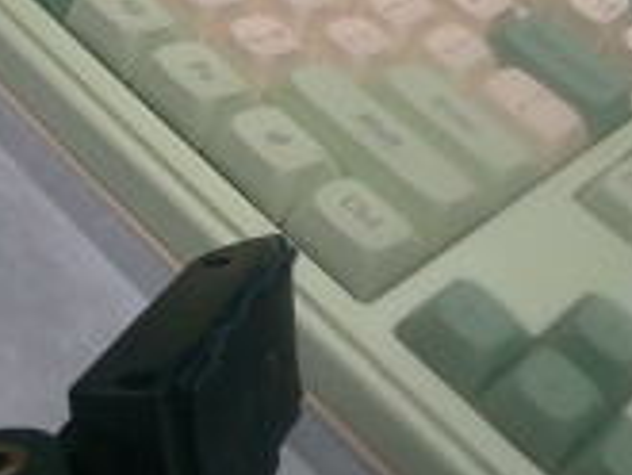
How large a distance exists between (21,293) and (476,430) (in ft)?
0.295

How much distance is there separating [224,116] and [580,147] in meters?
0.079

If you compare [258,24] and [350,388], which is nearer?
[350,388]

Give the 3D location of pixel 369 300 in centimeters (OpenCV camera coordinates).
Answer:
(1.0, 1.2, 15.5)

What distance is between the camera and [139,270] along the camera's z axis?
0.178m

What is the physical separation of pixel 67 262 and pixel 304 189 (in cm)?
5.0

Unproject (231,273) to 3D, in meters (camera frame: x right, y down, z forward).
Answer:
(-0.009, 0.004, 0.094)

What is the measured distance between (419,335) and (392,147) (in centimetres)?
4.3

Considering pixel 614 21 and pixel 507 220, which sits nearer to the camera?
pixel 507 220

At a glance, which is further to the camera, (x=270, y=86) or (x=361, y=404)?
(x=270, y=86)

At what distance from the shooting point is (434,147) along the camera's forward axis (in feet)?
0.586

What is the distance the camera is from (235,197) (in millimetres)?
167

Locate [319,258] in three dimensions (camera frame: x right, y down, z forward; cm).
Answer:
(0.1, 0.4, 15.9)

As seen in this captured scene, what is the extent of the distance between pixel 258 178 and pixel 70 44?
0.054m

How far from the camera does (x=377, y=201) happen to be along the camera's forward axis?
161mm

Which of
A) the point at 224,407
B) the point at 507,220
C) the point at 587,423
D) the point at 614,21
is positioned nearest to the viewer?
the point at 224,407

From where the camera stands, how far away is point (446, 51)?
0.197m

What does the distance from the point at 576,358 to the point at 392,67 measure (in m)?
0.084

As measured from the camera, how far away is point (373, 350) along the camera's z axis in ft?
0.485

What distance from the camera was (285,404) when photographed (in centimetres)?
9.9

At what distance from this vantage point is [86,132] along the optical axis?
181 mm

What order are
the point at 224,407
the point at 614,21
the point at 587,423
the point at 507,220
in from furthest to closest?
the point at 614,21 → the point at 507,220 → the point at 587,423 → the point at 224,407

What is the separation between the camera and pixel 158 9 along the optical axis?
19.0 cm
